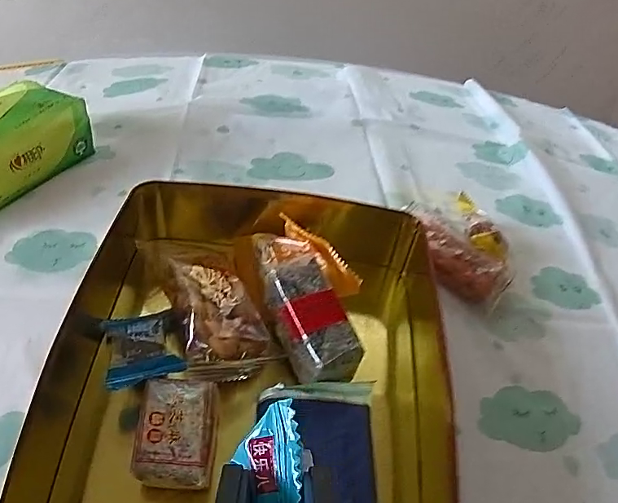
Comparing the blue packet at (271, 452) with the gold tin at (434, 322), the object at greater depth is the gold tin.
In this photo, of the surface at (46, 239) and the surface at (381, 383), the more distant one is the surface at (46, 239).
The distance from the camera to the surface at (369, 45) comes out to 121.1 cm.
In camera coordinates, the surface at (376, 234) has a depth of 31.2 cm.
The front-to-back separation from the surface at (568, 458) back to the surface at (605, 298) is 10.6 cm.
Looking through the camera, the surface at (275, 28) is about 117.3 cm away.
